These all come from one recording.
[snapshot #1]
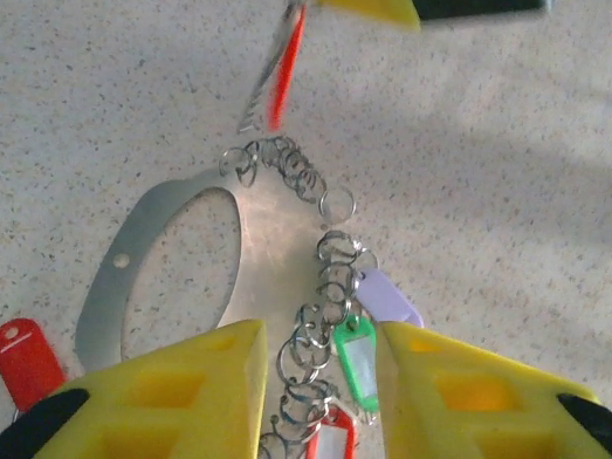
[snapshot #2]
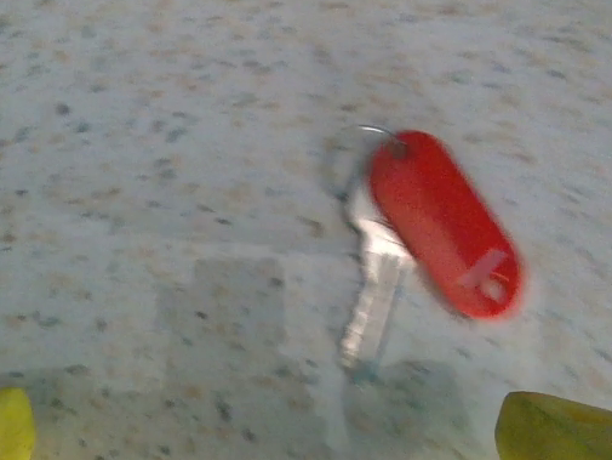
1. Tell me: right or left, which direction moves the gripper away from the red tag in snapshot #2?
left
